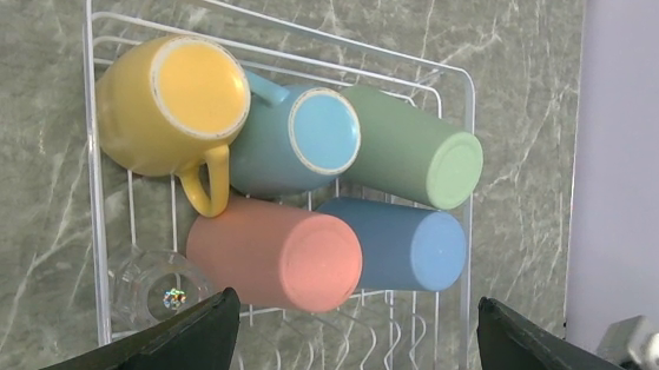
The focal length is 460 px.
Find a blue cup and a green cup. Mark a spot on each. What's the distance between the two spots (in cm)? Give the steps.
Blue cup: at (413, 246), depth ~ 33.0 cm
Green cup: at (417, 158), depth ~ 33.0 cm
Difference in the image plane ~ 6.3 cm
Depth difference = 33.0 - 33.0 = 0.0 cm
Total distance = sqrt(difference in the image plane**2 + depth difference**2) = sqrt(6.3**2 + 0.0**2) = 6.3 cm
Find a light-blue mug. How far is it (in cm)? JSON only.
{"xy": [300, 138], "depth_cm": 29.4}
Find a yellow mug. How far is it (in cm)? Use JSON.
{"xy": [173, 99], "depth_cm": 24.5}
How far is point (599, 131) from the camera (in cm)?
82.9
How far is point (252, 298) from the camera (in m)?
0.303
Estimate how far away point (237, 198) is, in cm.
36.1
